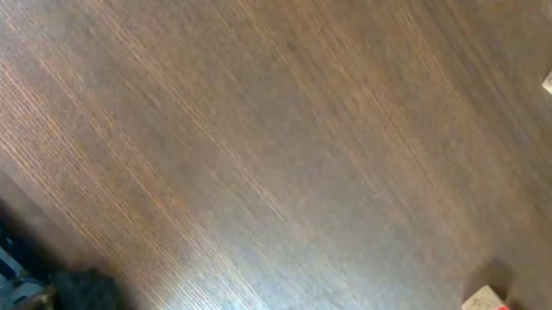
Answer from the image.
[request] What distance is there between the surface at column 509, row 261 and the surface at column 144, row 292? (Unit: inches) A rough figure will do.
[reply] Just about 12 in.
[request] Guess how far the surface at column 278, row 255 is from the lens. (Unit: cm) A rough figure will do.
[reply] I'd estimate 40 cm.
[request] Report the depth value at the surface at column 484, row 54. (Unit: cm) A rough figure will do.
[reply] 36 cm.
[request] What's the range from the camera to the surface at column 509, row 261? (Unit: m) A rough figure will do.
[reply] Its depth is about 0.41 m.
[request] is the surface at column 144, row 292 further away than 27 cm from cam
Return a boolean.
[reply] True
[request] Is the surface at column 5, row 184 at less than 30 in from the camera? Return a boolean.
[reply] True
